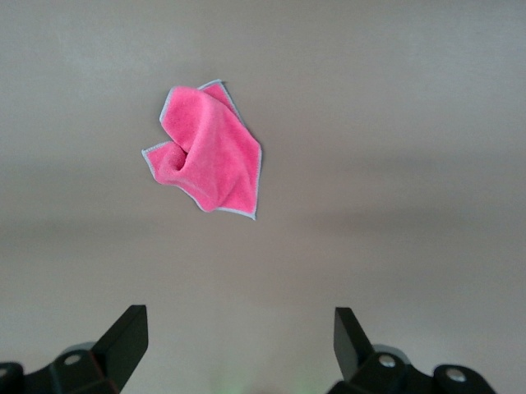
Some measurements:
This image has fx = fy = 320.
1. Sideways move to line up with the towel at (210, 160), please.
6.5 centimeters to the left
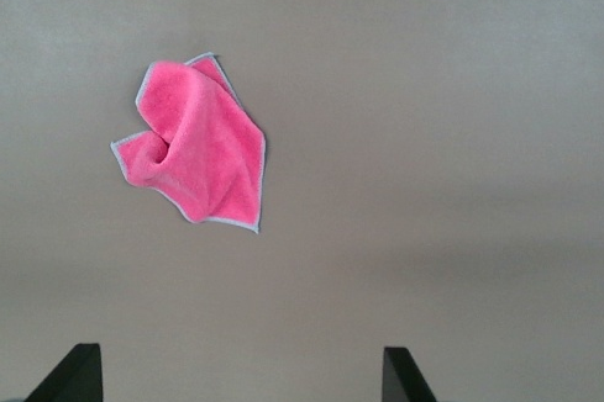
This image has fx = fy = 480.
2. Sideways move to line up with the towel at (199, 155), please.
7.5 centimeters to the left
